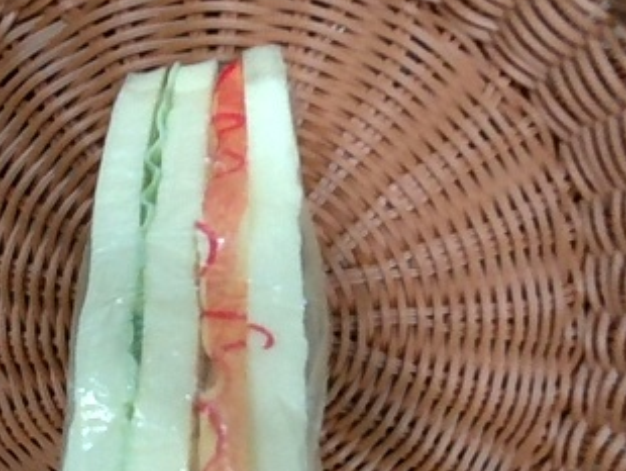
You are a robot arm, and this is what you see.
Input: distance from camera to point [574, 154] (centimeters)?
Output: The distance between the lens and point [574, 154] is 23.4 centimeters.
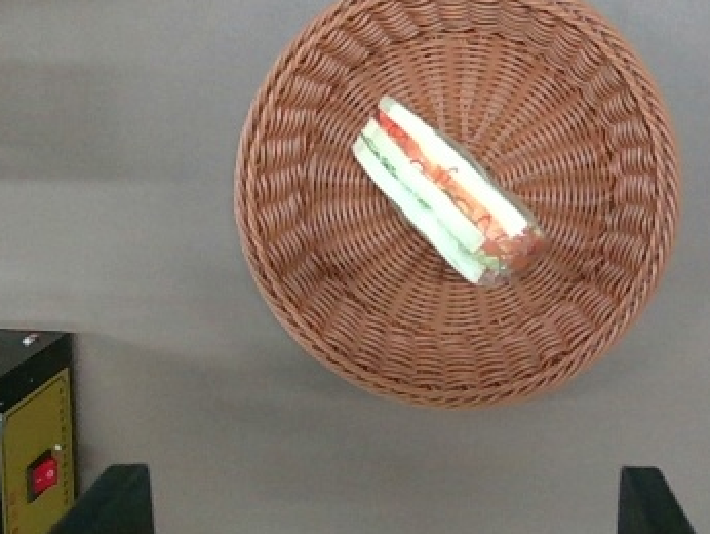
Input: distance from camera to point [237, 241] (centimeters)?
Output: The distance between the lens and point [237, 241] is 59.8 centimeters.
